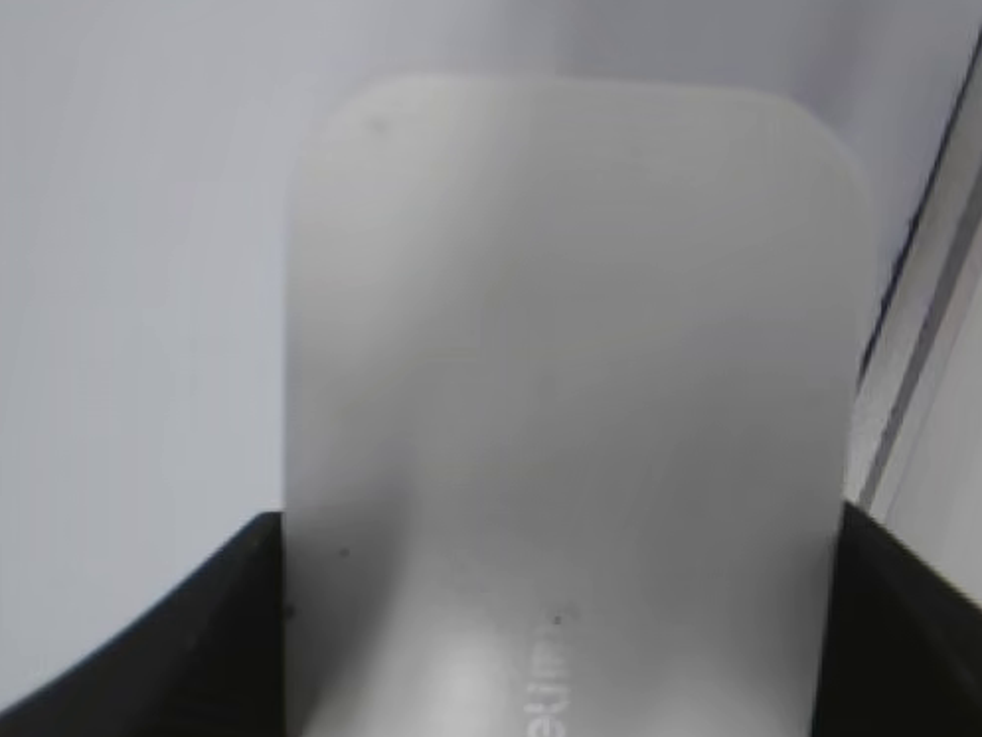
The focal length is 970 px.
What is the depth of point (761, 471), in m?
0.104
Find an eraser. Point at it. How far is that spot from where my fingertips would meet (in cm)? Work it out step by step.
Where the fingertips would meet: at (550, 570), depth ≈ 12.1 cm
Eraser: at (566, 384), depth ≈ 10.2 cm
Ahead = object depth − fingertip depth = 10.2 − 12.1 = -1.9 cm
Right of the fingertips ≈ 0.2 cm
Down from the fingertips ≈ -2.4 cm
Straight-line distance = √(ahead² + right² + down²) = √((-1.9)² + 0.2² + (-2.4)²) = 3.1 cm
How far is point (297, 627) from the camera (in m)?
0.107
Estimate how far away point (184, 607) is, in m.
0.092
